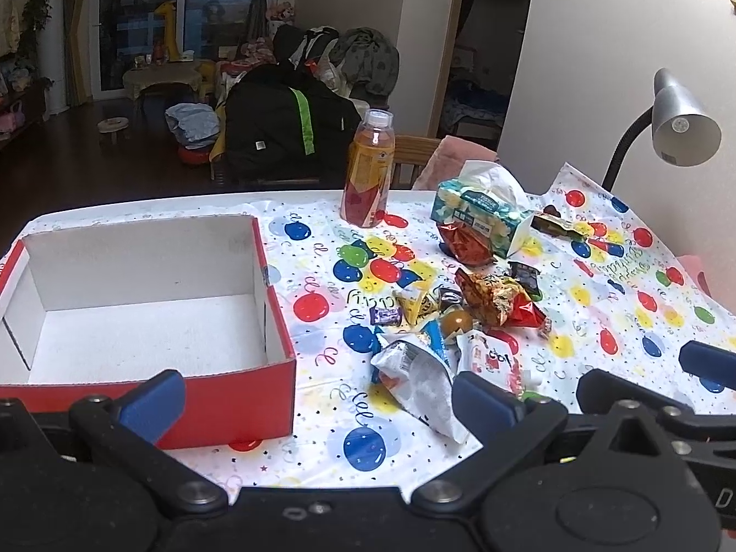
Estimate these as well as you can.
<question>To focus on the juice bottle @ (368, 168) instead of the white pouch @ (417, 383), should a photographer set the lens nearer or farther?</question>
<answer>farther</answer>
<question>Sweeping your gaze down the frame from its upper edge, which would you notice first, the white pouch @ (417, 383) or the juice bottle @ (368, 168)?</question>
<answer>the juice bottle</answer>
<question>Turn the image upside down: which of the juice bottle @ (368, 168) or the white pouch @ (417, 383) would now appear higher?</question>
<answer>the white pouch</answer>
